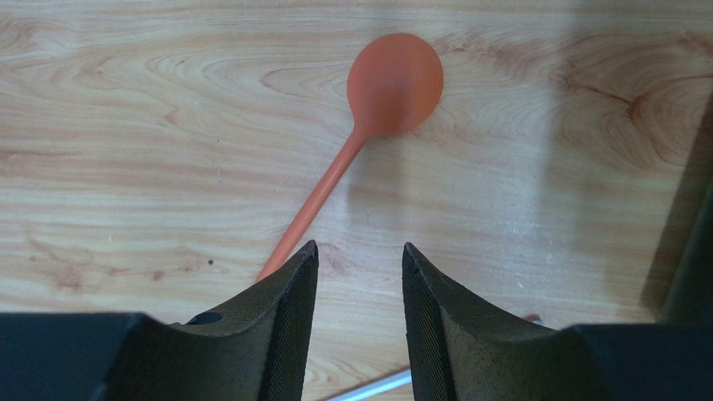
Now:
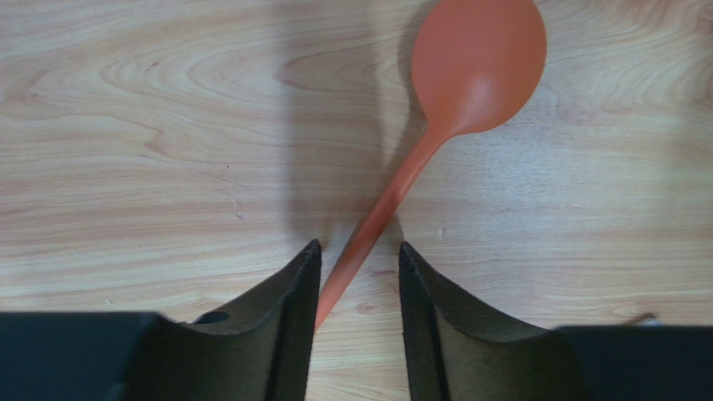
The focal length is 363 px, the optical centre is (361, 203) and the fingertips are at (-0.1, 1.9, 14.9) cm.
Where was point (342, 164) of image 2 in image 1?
[297, 150]
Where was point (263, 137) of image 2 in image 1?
[246, 123]
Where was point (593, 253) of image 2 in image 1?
[485, 252]
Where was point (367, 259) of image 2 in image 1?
[307, 231]
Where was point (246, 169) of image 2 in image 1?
[230, 144]
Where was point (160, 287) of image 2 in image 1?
[151, 231]
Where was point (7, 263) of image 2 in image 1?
[46, 194]
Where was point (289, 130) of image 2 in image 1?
[264, 120]
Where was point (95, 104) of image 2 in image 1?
[137, 84]
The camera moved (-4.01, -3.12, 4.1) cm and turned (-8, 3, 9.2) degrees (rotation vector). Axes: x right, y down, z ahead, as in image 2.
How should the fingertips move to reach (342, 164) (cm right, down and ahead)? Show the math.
Match in image 1: (297, 150)
Lens distortion: small
Without the rotation = (297, 150) rotated by (8, -3, -9.2) degrees = (263, 109)
Parallax in x = 263 - 342 = -79 px
Pixels from centre = 263 - 361 = -98 px
Depth = (focal length * move right - pixels from centre * move ahead) / parallax = (363 * (-4.01) - (-98) * 4.1) / (-79) = (-1455.63 - (-401.8)) / (-79) = -1053.83 / (-79) = 13.3 cm
Right of the camera = (x - centre x) * depth / focal length = (342 - 361) * 13.3 / 363 = -0.7 cm
Down from the camera = (y - centre y) * depth / focal length = (164 - 203) * 13.3 / 363 = -1.4 cm
Offset = (right, down, depth) - fingertips = (-0.7, -1.4, 13.3) - (-0.1, 1.9, 14.9) = (-0.6, -3.3, -1.6) cm
Between the fingers? no
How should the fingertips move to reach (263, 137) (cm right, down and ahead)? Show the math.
Match in image 1: (246, 123)
Lens distortion: small
Without the rotation = (246, 123) rotated by (8, -3, -9.2) degrees = (204, 88)
Parallax in x = 204 - 263 = -59 px
Pixels from centre = 204 - 361 = -157 px
Depth = (focal length * move right - pixels from centre * move ahead) / parallax = (363 * (-4.01) - (-157) * 4.1) / (-59) = (-1455.63 - (-643.7)) / (-59) = -811.93 / (-59) = 13.8 cm
Right of the camera = (x - centre x) * depth / focal length = (263 - 361) * 13.8 / 363 = -3.7 cm
Down from the camera = (y - centre y) * depth / focal length = (137 - 203) * 13.8 / 363 = -2.5 cm
Offset = (right, down, depth) - fingertips = (-3.7, -2.5, 13.8) - (-0.1, 1.9, 14.9) = (-3.6, -4.4, -1.1) cm
Between the fingers? no
